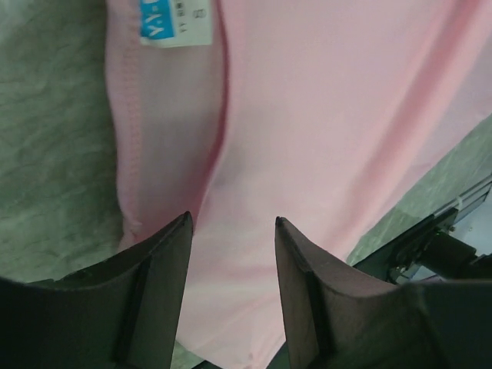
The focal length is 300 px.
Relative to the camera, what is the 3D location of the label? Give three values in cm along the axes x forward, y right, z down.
(12.0, -2.9, -6.5)
